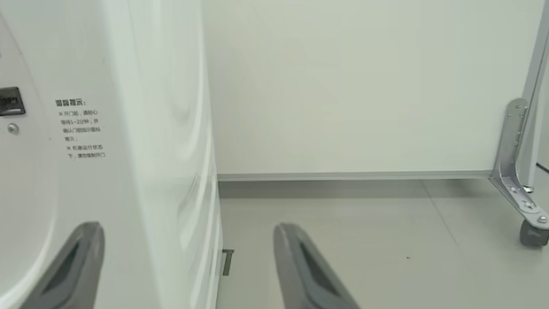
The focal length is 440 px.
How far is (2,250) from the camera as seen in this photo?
35.4cm

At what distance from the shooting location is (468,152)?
3.351 feet

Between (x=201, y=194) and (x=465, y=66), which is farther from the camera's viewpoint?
(x=465, y=66)

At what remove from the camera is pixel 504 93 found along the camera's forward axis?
3.210ft

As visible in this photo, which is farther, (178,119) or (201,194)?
(201,194)

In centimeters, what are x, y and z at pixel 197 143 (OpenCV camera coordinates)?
(-11.2, -1.8, 62.0)

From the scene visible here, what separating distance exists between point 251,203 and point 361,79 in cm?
36.6

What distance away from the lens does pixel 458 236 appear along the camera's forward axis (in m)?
0.951

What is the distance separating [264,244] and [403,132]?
367 mm

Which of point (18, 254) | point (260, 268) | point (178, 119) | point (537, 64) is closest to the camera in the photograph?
point (18, 254)

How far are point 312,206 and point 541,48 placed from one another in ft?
1.682

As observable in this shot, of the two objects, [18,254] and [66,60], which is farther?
[18,254]

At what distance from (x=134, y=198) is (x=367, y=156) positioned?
2.473 ft

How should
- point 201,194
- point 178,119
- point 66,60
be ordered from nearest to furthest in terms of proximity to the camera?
1. point 66,60
2. point 178,119
3. point 201,194

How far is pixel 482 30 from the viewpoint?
3.045 feet

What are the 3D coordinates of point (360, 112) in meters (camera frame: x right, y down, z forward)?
(0.166, -0.082, 0.972)

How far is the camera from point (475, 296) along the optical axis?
0.797 m

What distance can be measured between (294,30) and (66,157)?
0.667 m

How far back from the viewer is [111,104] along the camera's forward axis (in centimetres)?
29.1

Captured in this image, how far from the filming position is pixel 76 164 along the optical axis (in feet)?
0.999

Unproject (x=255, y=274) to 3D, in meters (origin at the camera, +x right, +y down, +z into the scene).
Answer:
(-0.036, 0.230, 0.831)

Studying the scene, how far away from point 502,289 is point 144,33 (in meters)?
0.749

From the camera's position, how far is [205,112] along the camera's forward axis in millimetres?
724
